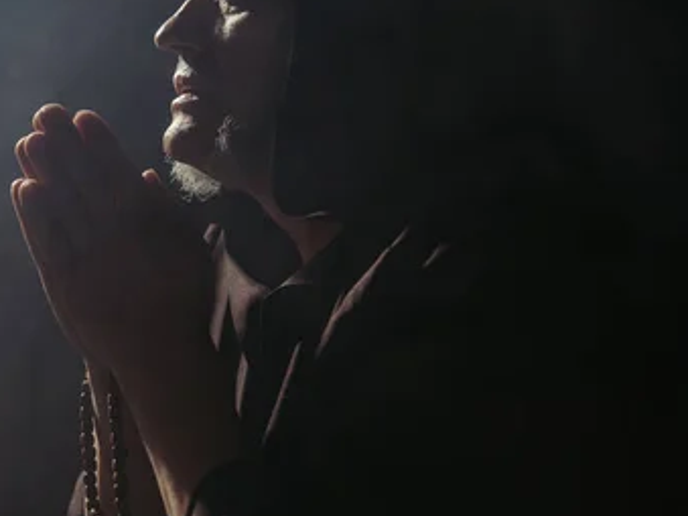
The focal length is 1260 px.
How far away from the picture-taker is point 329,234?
0.97 meters

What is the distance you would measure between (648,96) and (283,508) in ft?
1.47

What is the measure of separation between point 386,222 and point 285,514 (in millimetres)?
198

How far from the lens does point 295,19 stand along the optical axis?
0.84m

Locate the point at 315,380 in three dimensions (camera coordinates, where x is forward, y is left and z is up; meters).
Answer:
(0.77, 0.02, -0.08)

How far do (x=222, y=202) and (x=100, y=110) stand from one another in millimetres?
745

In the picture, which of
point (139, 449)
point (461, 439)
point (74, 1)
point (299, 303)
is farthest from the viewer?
point (74, 1)

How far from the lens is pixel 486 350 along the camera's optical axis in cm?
73

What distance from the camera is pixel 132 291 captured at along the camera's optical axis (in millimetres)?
871

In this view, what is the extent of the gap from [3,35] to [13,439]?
24.2 inches

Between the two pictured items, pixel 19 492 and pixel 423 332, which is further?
pixel 19 492

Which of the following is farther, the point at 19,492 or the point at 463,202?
the point at 19,492

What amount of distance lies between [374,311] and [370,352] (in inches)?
1.0

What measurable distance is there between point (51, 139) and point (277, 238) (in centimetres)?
27

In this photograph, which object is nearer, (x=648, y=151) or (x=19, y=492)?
(x=648, y=151)

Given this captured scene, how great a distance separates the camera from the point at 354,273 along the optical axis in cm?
83

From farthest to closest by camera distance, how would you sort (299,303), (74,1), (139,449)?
1. (74,1)
2. (139,449)
3. (299,303)

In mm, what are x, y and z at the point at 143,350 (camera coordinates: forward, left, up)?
(861, 138, -64)

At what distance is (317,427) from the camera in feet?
2.49

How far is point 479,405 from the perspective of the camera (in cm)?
72

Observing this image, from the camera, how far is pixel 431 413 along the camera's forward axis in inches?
28.6

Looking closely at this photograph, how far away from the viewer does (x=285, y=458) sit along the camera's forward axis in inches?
30.3

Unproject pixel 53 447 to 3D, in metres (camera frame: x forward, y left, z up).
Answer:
(1.91, 0.45, -0.29)
